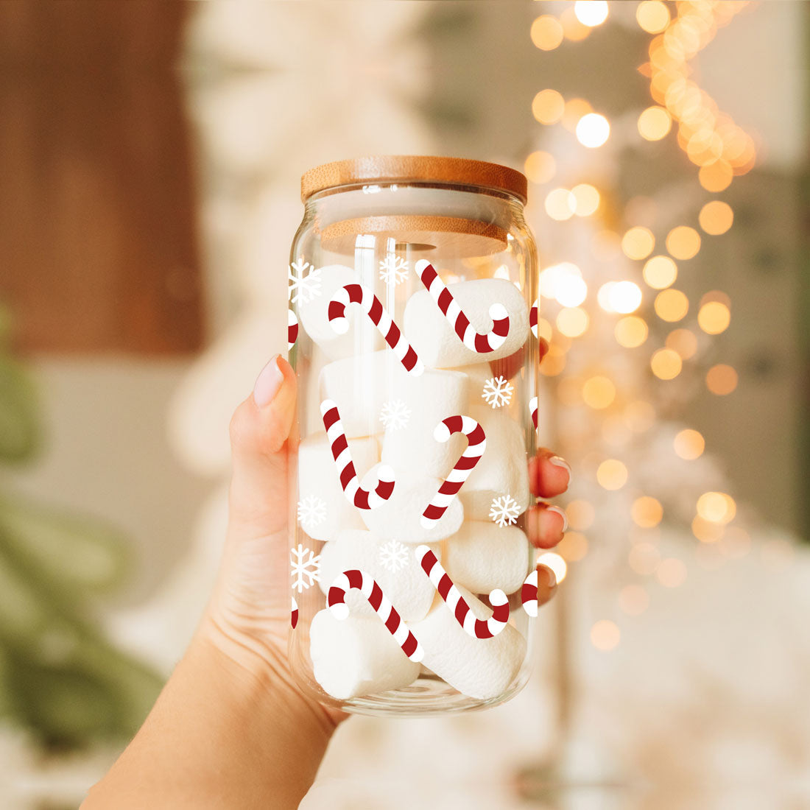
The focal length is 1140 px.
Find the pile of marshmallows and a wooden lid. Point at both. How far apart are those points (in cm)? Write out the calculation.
Pile of marshmallows: at (414, 485), depth ~ 33.4 cm
Wooden lid: at (413, 172), depth ~ 33.9 cm
Difference across the image ~ 9.3 cm
Depth difference = 33.9 - 33.4 = 0.5 cm
Distance = sqrt(difference across the image**2 + depth difference**2) = sqrt(9.3**2 + 0.5**2) = 9.3 cm
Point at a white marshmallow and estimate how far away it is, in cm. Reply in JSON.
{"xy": [477, 309], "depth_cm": 34.2}
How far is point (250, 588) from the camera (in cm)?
43.6
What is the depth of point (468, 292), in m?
0.34
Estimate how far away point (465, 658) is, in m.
0.34
